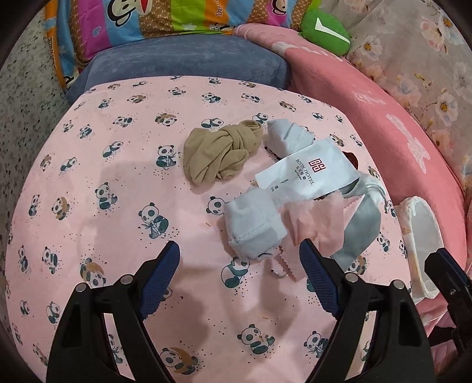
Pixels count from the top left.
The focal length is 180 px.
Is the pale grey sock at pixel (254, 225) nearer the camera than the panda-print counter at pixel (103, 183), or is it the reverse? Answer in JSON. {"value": "pale grey sock"}
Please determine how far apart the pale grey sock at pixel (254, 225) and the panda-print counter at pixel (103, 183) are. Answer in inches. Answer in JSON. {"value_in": 7.0}
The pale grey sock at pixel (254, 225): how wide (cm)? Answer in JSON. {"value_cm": 4.7}
